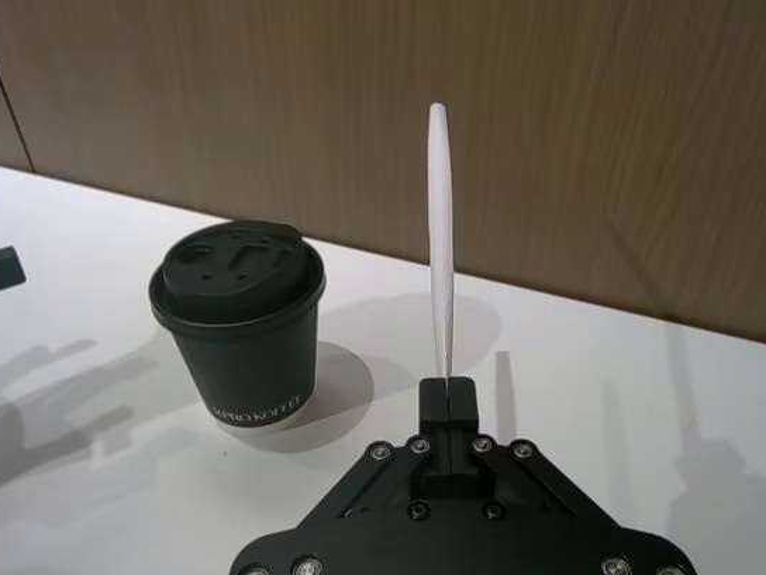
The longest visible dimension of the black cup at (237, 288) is 113 millimeters.
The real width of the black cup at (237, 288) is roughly 81 millimeters.
